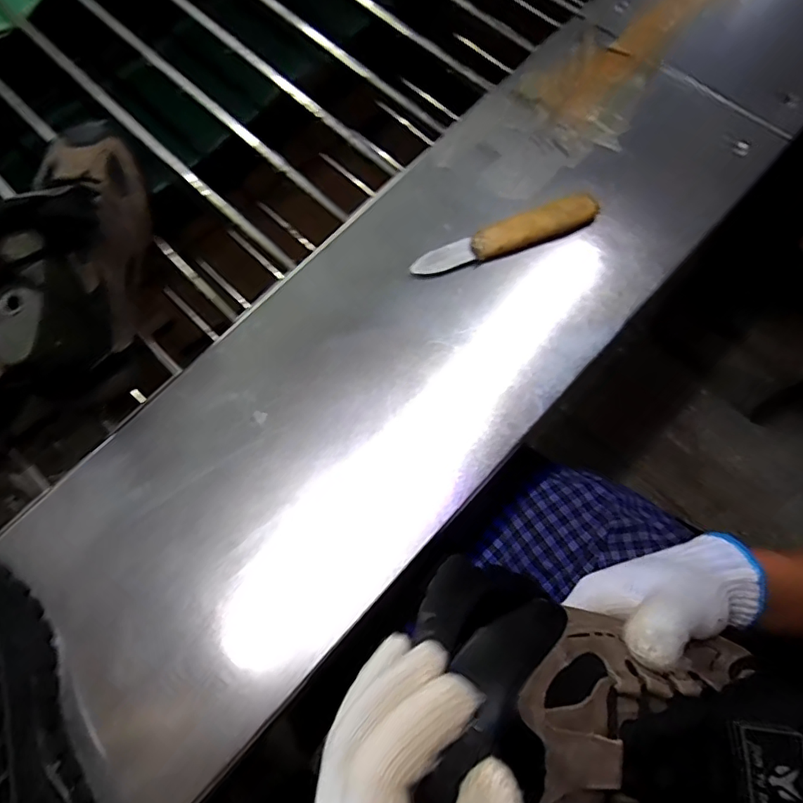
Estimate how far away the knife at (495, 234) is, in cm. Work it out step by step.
Edge pixels: (409, 272), (598, 204)
True size parallel to the image plane: about 16.6 cm
Size in the image = sqrt((598 - 409)^2 + (272 - 204)^2) = 201 px
Focal length: about 530 px
Distance = focal length * true size / size in the image = 530 * 16.6 / 201 = 43.8 cm
